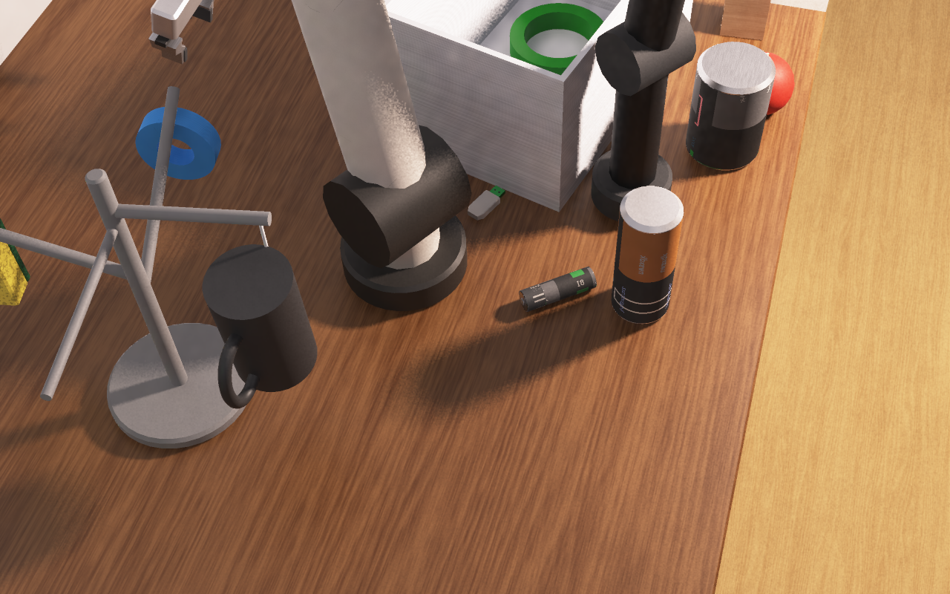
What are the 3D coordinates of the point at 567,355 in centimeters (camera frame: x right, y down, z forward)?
(8.3, 5.2, 106.7)

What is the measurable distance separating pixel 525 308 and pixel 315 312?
19.5 cm

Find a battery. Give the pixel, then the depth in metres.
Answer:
[557, 289], 1.089 metres

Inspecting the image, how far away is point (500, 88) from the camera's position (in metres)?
1.088

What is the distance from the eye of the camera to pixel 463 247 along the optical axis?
1.105 metres

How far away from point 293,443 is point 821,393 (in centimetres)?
107.3

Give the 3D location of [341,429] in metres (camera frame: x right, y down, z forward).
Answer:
(-0.115, 0.114, 1.028)

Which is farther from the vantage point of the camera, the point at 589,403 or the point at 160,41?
the point at 160,41

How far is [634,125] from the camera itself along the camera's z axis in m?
1.075

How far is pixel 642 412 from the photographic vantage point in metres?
1.028

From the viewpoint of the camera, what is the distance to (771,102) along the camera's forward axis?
1.208 meters

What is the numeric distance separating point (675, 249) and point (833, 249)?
1.091 meters

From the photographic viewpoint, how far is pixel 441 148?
103.9 centimetres

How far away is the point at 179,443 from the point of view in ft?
3.324

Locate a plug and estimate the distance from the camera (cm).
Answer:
(485, 203), 117.1 cm

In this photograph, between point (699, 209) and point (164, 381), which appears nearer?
point (164, 381)

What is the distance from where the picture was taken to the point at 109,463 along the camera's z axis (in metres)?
1.014

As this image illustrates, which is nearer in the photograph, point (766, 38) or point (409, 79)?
point (409, 79)

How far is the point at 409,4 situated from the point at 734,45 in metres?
0.316
